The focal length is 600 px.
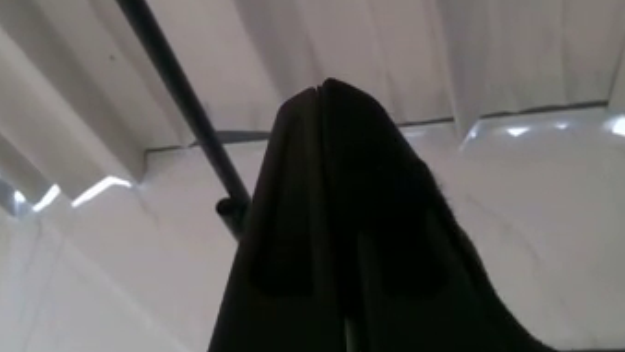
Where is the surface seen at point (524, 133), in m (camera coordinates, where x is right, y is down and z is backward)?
(0.537, -0.110, -1.549)

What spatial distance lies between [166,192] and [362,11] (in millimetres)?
764

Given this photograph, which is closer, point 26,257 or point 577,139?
point 577,139

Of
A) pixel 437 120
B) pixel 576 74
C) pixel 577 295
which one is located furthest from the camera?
pixel 437 120

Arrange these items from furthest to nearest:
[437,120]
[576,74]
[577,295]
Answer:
[437,120]
[576,74]
[577,295]

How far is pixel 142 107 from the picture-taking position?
1.629 metres

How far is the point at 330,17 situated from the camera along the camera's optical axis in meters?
1.370

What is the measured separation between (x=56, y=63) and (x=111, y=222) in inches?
19.51

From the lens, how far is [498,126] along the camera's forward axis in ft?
5.154

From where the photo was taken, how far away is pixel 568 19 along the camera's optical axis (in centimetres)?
135.3

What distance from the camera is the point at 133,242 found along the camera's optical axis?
163.3cm

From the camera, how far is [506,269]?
1367 mm

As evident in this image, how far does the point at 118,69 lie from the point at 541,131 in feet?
3.577

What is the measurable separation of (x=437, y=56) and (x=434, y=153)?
269mm

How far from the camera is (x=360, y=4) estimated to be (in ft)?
4.382

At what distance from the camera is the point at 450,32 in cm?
134.4

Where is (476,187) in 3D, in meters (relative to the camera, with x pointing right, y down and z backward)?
(0.400, 0.025, -1.499)

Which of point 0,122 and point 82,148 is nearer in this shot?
point 0,122

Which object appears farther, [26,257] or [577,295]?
[26,257]

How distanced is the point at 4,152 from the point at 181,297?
665 mm

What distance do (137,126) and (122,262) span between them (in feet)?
1.269

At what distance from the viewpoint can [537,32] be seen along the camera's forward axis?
1.389 metres

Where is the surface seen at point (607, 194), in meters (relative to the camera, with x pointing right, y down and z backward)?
(0.671, 0.039, -1.409)
